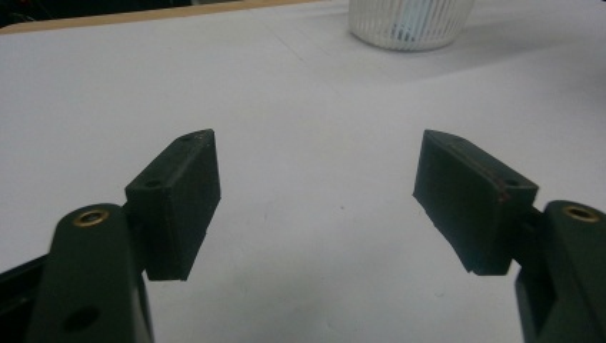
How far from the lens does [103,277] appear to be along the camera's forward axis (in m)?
0.06

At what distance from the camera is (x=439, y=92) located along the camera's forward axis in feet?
0.87

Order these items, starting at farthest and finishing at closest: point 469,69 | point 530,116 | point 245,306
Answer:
point 469,69
point 530,116
point 245,306

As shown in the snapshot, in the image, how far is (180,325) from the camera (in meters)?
0.12

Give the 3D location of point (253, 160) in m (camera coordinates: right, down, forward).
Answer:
(-0.031, -0.007, 0.195)

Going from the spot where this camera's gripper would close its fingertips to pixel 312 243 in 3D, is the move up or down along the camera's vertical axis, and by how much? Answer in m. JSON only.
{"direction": "down", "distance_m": 0.040}

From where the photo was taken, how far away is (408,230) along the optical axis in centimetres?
16.3

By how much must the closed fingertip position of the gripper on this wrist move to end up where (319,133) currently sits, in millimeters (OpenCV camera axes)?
(7, -22, 110)

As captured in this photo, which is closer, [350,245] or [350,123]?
[350,245]

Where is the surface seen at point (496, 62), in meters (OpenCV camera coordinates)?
(0.198, -0.113, 0.316)

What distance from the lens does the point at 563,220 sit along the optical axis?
0.222 ft

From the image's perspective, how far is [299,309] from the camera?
0.13m

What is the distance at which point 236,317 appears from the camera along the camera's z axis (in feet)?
0.42

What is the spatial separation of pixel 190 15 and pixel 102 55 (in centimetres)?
14.2

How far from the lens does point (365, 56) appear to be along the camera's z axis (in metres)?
0.31

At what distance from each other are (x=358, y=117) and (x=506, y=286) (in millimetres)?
141

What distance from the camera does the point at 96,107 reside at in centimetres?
22.5

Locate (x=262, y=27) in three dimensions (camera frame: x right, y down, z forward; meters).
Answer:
(-0.046, -0.162, 0.348)

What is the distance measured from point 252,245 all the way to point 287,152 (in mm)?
71

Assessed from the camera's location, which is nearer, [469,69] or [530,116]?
[530,116]

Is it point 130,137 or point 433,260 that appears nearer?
point 433,260

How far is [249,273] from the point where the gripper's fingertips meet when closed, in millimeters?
68

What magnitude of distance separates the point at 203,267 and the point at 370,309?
7.7 centimetres

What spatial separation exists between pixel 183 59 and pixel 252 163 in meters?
0.16

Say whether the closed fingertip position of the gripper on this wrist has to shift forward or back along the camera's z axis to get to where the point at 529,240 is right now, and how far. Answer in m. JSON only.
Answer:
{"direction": "back", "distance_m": 0.035}

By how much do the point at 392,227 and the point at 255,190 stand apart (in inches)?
3.07

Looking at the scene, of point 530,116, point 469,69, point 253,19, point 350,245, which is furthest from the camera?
point 253,19
